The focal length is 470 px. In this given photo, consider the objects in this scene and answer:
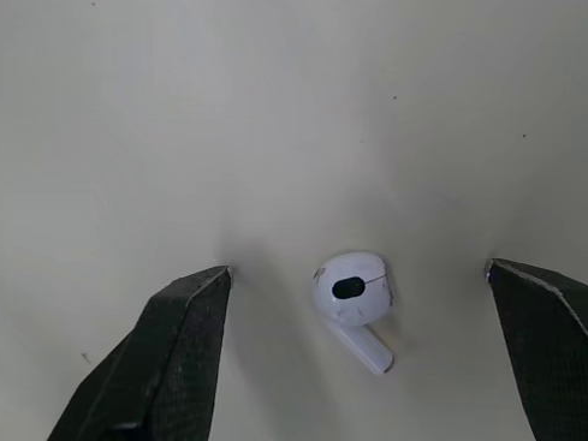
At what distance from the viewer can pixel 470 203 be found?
0.10m

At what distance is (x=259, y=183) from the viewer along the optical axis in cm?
10.0

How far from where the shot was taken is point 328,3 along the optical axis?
0.09 metres

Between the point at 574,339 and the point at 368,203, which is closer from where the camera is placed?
the point at 574,339

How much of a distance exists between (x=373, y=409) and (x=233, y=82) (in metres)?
0.08

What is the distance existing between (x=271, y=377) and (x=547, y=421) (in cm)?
6.3

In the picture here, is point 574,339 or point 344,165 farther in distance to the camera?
point 344,165

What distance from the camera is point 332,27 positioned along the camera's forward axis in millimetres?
88

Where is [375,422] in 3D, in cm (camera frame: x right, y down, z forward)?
(2.0, 5.0, 11.5)

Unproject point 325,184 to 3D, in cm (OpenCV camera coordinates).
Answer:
(0.7, -0.7, 9.8)

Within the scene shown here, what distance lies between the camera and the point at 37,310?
119mm

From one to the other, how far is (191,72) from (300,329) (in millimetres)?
60

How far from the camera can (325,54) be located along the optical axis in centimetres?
9.0

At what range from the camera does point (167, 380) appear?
67 millimetres

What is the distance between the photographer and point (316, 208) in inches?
3.92

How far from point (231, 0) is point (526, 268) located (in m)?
0.07

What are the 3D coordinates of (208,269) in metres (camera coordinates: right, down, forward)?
(-0.018, 0.011, 0.104)

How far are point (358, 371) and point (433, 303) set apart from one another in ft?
0.08

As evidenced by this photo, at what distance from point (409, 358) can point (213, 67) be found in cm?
7.7

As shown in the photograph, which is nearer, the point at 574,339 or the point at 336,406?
the point at 574,339

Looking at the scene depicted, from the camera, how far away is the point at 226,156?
99mm
